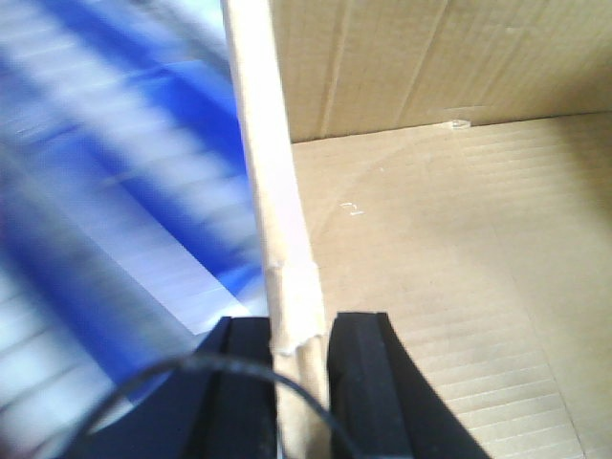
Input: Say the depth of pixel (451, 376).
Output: 0.269 m
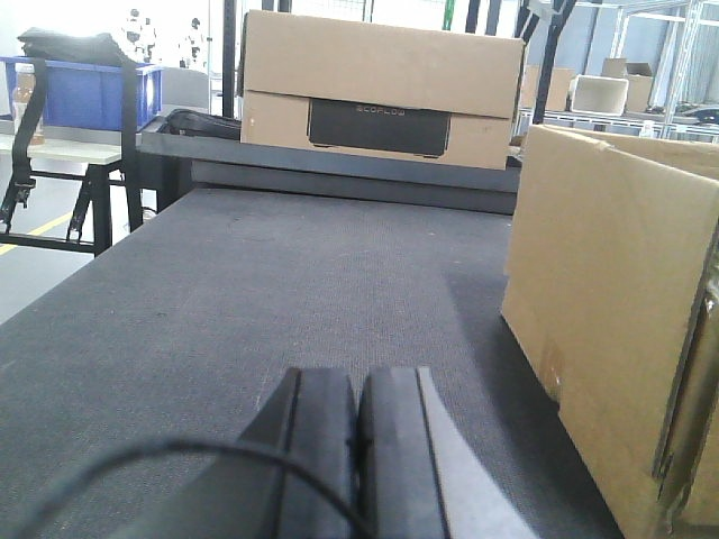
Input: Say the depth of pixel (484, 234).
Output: 0.847 m
